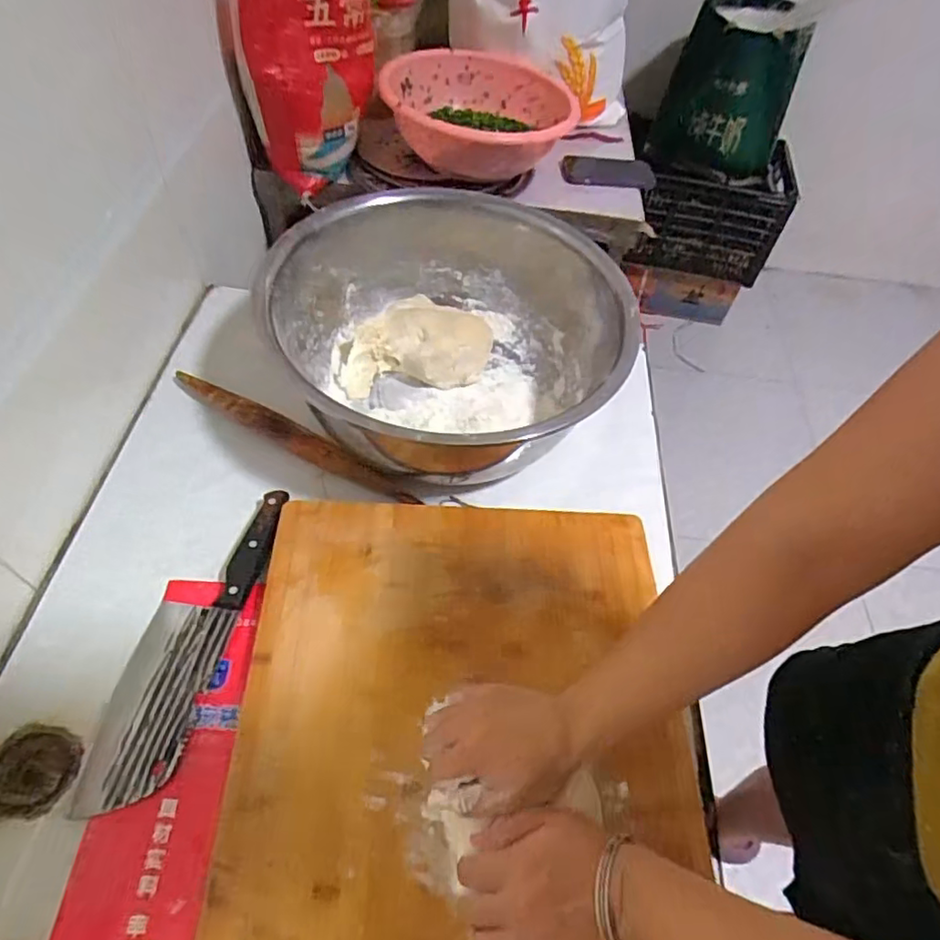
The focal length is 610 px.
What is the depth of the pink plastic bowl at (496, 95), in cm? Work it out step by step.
Edge pixels: (377, 91), (579, 120)
Actual size parallel to the image plane ≈ 31.8 cm
Size in pixels = √((579 − 377)² + (120 − 91)²) = 204 px
Distance = focal length × actual size ÷ size in pixels = 610 × 31.8 ÷ 204 = 95.1 cm
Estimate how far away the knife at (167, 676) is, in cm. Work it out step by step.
Edge pixels: (265, 493), (124, 807)
Actual size parallel to the image plane ≈ 30.5 cm
Size in pixels = √((265 − 124)² + (807 − 493)²) = 344 px
Distance = focal length × actual size ÷ size in pixels = 610 × 30.5 ÷ 344 = 54.1 cm
